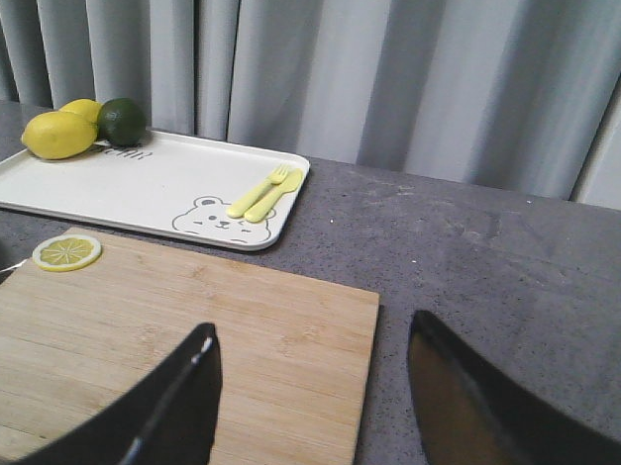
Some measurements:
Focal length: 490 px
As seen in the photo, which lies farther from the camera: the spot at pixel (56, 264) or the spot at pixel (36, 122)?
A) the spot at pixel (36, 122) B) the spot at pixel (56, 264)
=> A) the spot at pixel (36, 122)
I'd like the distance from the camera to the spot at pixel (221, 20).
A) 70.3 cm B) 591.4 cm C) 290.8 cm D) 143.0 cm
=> A) 70.3 cm
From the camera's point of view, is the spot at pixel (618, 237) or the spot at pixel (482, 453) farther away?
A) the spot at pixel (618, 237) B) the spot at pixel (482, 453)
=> A) the spot at pixel (618, 237)
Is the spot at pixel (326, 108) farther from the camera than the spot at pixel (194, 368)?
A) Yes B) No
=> A) Yes
